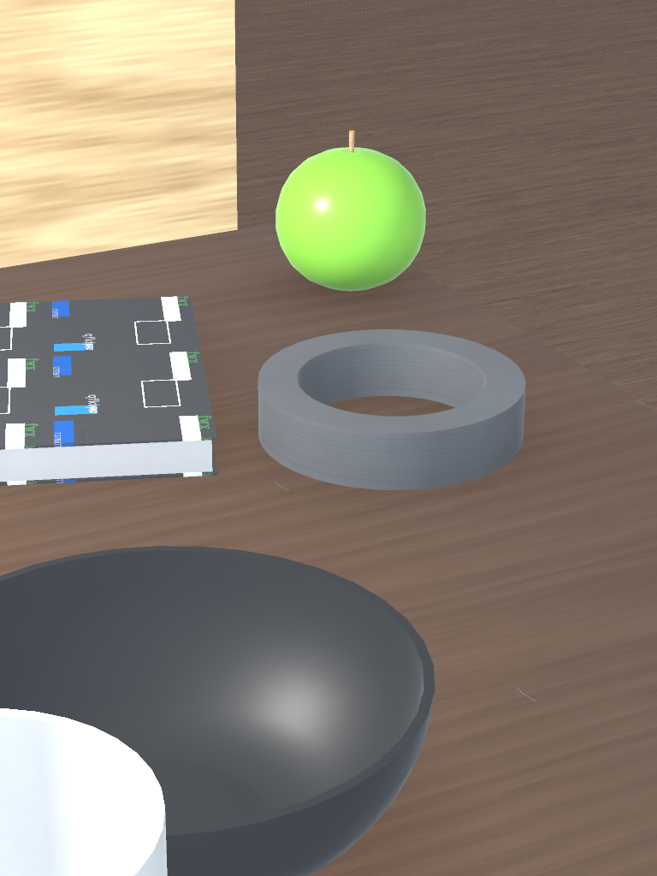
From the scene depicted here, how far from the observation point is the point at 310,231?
951mm

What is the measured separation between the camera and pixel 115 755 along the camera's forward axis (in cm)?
42.5

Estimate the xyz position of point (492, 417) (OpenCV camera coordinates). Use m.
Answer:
(0.063, -0.008, 0.790)

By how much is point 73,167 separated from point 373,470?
44.2cm

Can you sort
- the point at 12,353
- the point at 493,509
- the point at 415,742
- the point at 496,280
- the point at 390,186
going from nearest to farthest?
the point at 415,742
the point at 493,509
the point at 12,353
the point at 390,186
the point at 496,280

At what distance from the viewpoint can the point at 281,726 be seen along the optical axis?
0.612m

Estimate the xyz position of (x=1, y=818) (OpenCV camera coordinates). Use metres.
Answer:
(-0.071, 0.083, 0.447)

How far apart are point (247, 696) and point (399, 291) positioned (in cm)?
39.8

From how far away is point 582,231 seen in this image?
3689 mm

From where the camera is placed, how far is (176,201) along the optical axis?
1.200m

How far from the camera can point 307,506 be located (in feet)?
2.537

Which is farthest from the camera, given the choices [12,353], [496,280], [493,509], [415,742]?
[496,280]

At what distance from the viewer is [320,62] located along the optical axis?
15.735 feet

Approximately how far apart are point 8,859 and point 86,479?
34.9cm

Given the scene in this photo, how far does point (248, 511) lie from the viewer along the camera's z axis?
2.521 ft

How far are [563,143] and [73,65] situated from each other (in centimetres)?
314.8

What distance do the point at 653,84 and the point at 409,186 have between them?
3798 millimetres

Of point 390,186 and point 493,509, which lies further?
point 390,186

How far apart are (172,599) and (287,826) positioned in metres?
0.140

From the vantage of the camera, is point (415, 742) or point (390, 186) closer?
point (415, 742)

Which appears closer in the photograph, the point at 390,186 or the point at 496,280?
the point at 390,186

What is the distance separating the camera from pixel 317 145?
4.175 meters

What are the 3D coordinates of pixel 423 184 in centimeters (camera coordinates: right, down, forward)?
(18.3, -48.5, 393.8)
